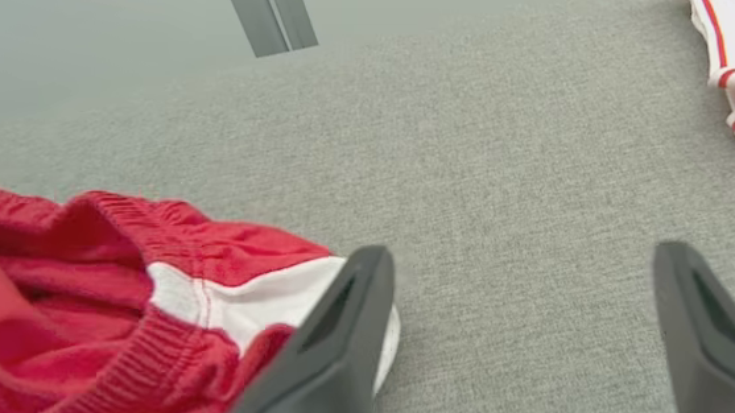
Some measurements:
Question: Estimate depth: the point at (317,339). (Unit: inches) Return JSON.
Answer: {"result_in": 3.6}

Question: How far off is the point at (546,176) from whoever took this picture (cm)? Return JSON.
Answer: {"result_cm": 26.8}

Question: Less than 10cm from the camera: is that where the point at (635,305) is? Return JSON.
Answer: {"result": false}

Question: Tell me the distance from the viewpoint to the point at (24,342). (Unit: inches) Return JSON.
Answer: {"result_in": 8.5}

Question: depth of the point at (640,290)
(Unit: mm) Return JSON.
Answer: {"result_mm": 210}

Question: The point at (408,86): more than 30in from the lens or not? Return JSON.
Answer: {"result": false}

